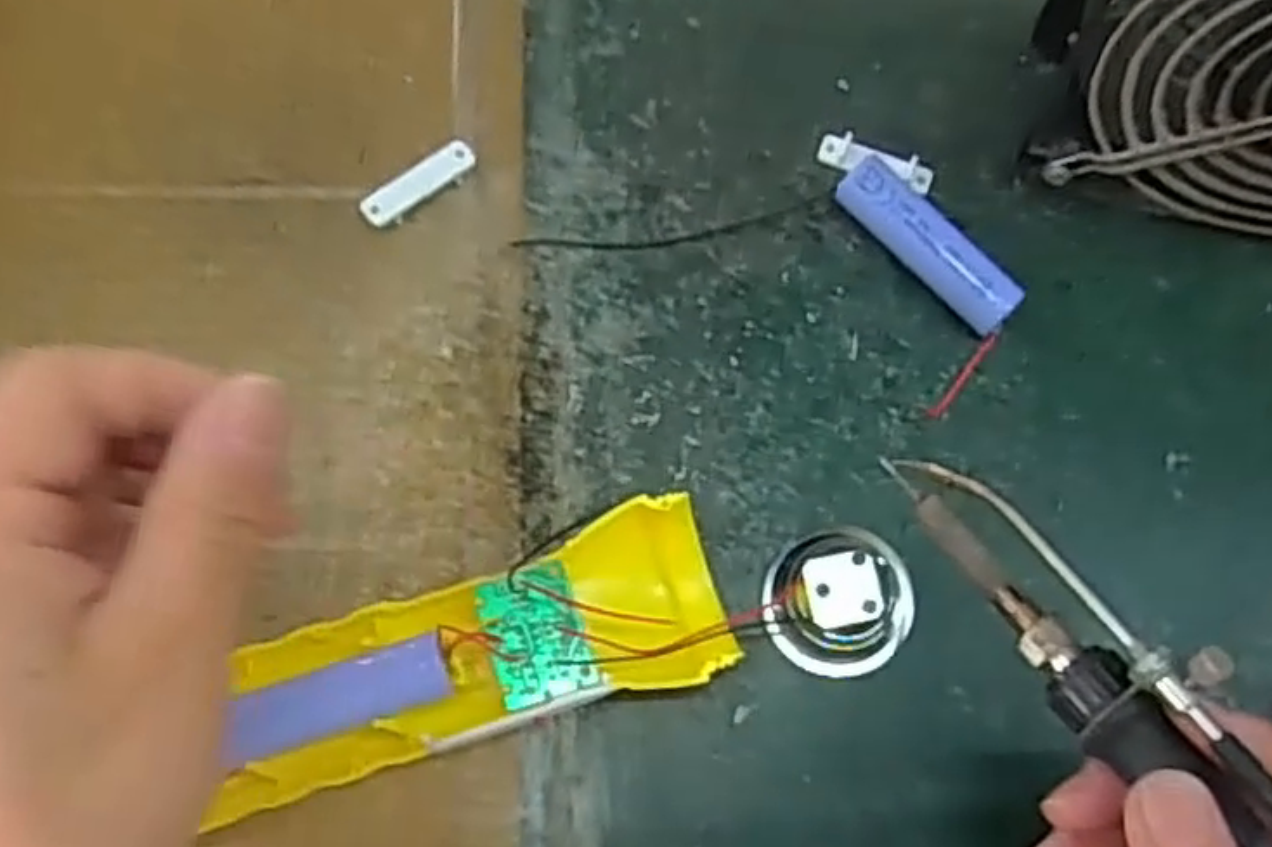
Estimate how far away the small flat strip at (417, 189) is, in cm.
33.5
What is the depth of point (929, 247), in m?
0.336
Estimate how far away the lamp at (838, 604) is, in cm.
32.2
